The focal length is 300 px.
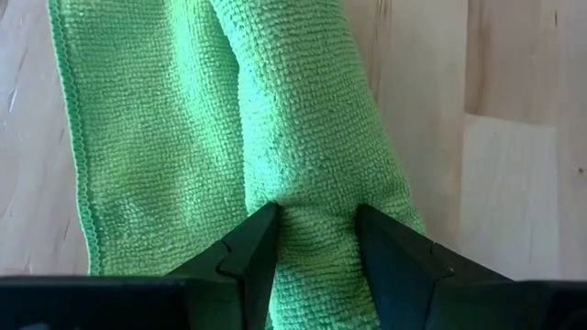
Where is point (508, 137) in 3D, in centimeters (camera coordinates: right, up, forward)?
(9.4, 1.3, 13.0)

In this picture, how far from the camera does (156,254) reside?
112 millimetres

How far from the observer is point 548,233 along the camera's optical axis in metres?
0.12

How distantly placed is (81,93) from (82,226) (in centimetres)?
5.3

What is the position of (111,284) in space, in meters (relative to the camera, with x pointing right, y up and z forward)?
(-0.022, -0.014, 0.034)

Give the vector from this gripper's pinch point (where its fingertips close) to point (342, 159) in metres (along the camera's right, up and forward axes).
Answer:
(0.006, 0.022, -0.007)

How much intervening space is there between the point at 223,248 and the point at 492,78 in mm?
137

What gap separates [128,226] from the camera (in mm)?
113

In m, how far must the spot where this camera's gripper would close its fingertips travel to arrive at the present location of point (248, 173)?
0.03

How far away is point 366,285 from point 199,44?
4.41 inches

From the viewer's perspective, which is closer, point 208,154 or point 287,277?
point 287,277

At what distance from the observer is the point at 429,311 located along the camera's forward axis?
2.42 inches

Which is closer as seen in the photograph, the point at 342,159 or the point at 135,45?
the point at 342,159

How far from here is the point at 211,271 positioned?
0.06 m

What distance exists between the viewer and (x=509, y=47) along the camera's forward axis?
136 mm

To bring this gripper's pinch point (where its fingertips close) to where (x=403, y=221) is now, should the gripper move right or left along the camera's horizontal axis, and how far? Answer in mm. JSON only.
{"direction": "right", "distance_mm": 27}

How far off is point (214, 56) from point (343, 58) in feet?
0.17

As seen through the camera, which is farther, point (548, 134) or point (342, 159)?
point (548, 134)

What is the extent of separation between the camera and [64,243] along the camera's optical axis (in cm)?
11.0

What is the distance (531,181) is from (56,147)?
0.20 m

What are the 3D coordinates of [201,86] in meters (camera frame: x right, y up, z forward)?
(-0.039, 0.033, 0.122)

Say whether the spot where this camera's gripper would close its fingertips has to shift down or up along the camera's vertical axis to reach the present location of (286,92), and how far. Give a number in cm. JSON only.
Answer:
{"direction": "up", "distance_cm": 4.5}

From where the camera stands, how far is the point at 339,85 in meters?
0.10

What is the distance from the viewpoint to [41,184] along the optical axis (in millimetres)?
112

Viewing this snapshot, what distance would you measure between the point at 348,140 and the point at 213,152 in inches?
2.15
